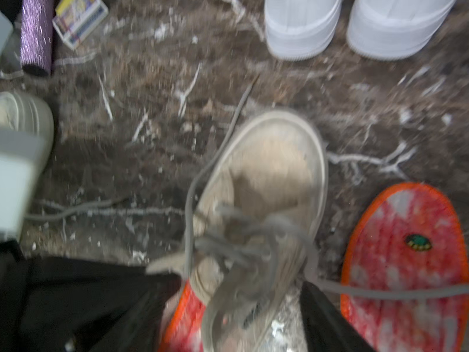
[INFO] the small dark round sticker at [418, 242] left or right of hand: Right
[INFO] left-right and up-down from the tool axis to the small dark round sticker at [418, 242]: Right by 5.8 in; down by 0.8 in
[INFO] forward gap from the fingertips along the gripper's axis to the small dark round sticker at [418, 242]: 2.2 in
